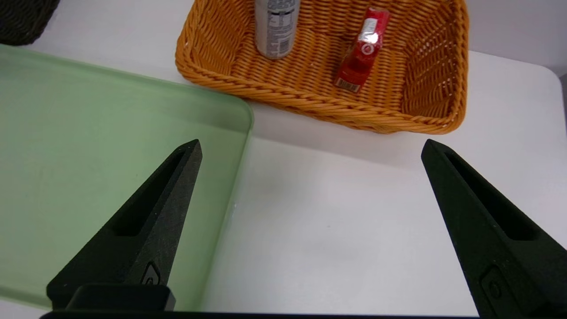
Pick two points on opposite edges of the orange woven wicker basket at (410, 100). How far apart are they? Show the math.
Actual size ≈ 29.3 cm
Edges: (177, 67), (467, 67)
Size in pixels = 467 − 177 = 290 px
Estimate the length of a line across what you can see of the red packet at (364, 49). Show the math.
Actual size ≈ 2.6 cm
Edges: (353, 44), (376, 54)
Size in pixels = √((376 − 353)² + (54 − 44)²) = 25 px
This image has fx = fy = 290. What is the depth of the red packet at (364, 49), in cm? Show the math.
Distance = focal length × actual size ÷ size in pixels = 290 × 2.6 ÷ 25 = 30.2 cm
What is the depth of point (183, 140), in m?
0.345
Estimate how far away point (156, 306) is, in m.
0.054
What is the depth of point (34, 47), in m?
0.379
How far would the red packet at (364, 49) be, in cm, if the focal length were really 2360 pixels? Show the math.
Distance = focal length × actual size ÷ size in pixels = 2360 × 2.6 ÷ 25 = 245.4 cm
